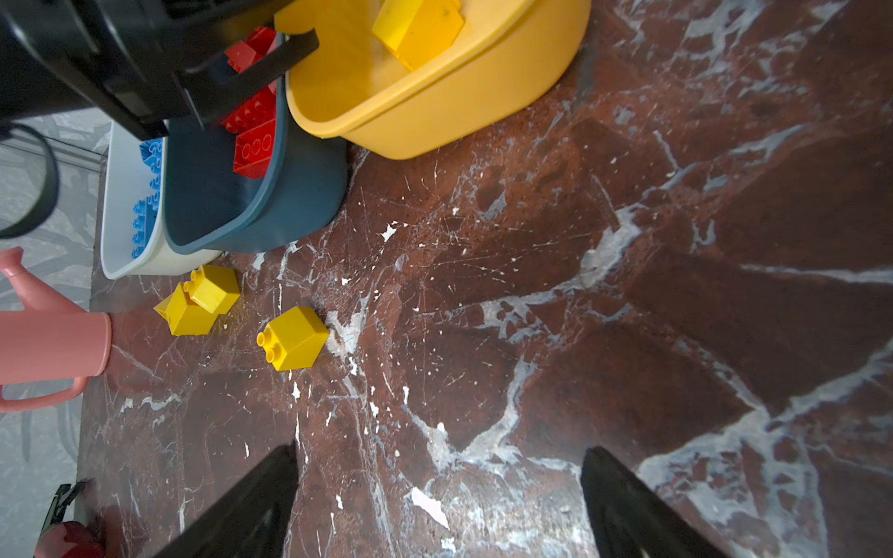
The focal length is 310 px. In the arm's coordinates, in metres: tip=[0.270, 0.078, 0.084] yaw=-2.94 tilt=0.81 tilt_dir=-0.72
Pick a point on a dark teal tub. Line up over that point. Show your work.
Dark teal tub: at (271, 208)
Spot straight below the gripper: (517, 409)
Gap right in the picture: about -0.129 m
Gap up in the picture: about 0.105 m
Picture right, in the arm's axes = (cos(yaw), sin(yaw)) = (cos(-2.94), sin(-2.94)) = (-0.980, -0.200)
Picture up, in the arm's axes = (-sin(yaw), cos(yaw)) = (0.200, -0.980)
Move = gap right * picture right + gap up * picture up = -0.129 * (-0.980, -0.200) + 0.105 * (0.200, -0.980) = (0.147, -0.077) m
New position = tip + move = (0.270, 0.078) + (0.147, -0.077) = (0.417, 0.001) m
Distance to move = sqrt(0.147^2 + (-0.077)^2) = 0.166 m
Lined up before the move (within 0.02 m)? 0.166 >= 0.02, so no
